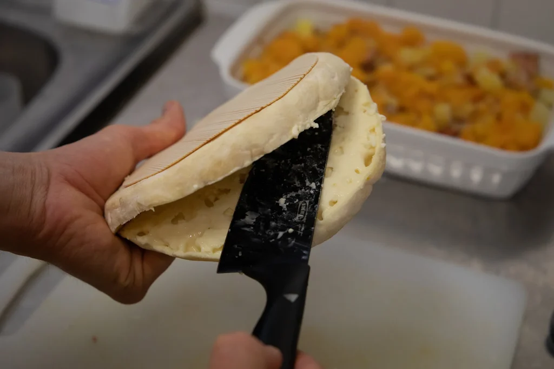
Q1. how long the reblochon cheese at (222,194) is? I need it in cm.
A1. 13.0

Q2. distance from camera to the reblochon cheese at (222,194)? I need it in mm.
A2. 374

